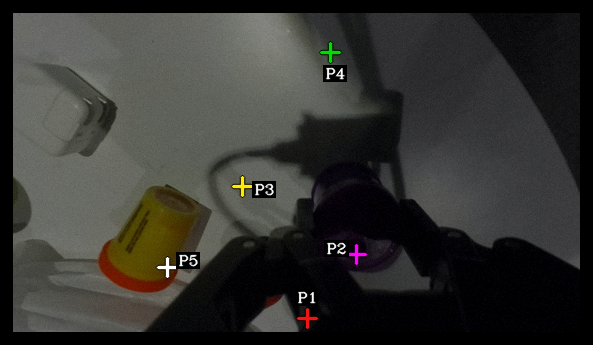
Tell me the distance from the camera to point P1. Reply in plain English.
Along the camera's viewing axis, point P1 is 10.1 cm out.
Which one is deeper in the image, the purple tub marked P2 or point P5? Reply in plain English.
Of point P5 and the purple tub marked P2, the one with the larger depth is point P5.
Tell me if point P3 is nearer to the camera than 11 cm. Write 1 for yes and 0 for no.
0
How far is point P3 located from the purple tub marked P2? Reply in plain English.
The Euclidean distance from point P3 to the purple tub marked P2 measures 10.7 cm.
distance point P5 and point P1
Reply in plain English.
From point P5 to point P1 it is 15.0 cm.
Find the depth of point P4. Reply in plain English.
Point P4 has a depth from the camera of 20.2 cm.
